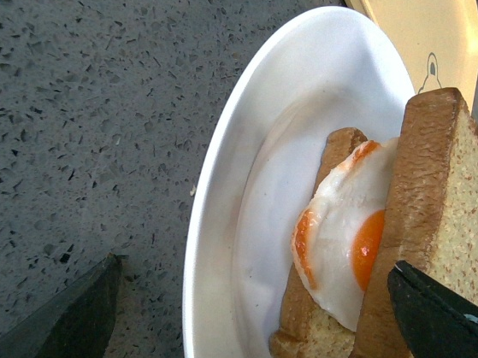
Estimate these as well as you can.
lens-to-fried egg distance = 0.139 m.
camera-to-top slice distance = 0.115 m.
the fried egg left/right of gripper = Right.
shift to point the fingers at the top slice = Right by 0.065 m; up by 0.008 m.
